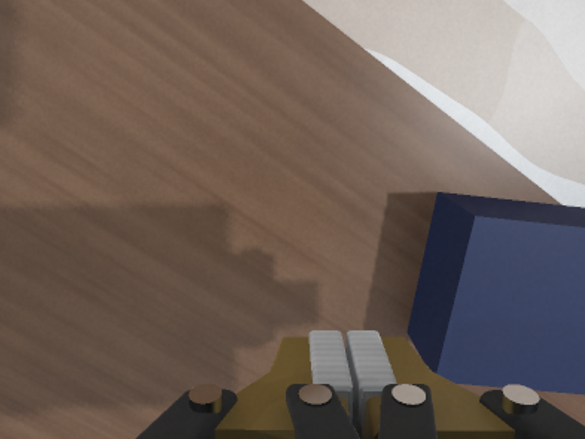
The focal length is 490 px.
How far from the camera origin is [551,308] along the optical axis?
4.40 inches

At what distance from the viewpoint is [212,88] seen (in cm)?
11.9

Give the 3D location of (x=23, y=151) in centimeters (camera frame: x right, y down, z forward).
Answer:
(-6.7, -1.7, 12.0)

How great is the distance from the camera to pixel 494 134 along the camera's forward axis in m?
0.126

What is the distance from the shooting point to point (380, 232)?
130 mm

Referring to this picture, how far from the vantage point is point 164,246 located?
5.06 inches

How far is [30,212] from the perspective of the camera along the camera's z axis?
0.124 meters

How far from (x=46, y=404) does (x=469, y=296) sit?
122mm

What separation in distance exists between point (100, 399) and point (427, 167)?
11.3 cm

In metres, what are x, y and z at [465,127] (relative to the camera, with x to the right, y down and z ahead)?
(0.043, -0.023, 0.125)

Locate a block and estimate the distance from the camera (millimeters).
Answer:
(539, 296), 111 millimeters

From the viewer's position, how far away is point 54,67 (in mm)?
116

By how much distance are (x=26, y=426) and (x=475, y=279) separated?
0.134m

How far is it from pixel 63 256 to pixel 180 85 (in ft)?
0.180

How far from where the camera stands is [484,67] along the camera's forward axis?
0.121m
